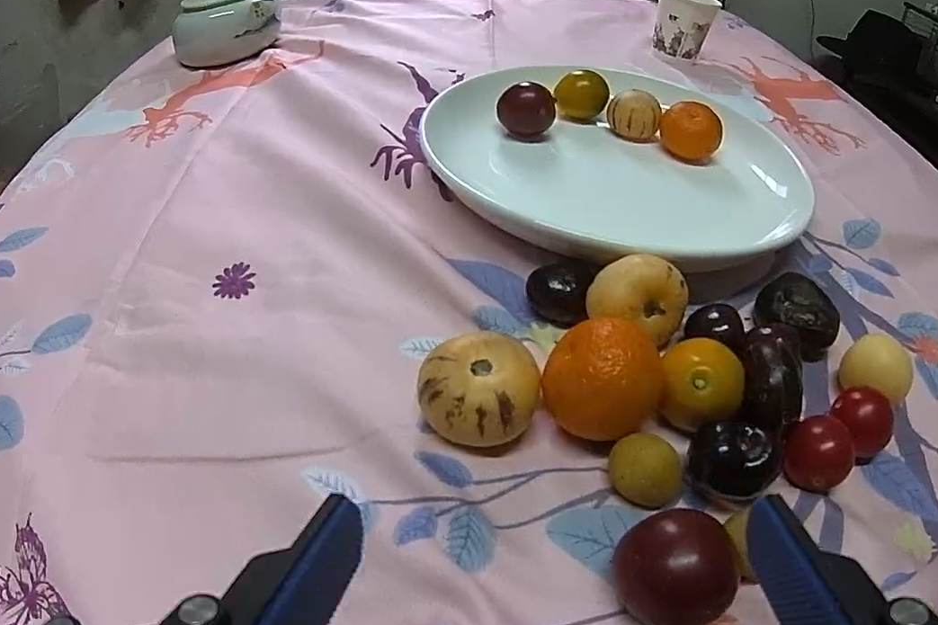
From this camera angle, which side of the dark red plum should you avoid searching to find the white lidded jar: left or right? right
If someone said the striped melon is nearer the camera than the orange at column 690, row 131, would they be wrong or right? right
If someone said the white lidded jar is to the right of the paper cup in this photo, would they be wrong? yes
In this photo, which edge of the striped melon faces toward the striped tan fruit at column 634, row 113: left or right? right
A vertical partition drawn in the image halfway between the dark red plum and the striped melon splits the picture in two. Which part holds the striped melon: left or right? left
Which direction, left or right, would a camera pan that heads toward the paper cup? right
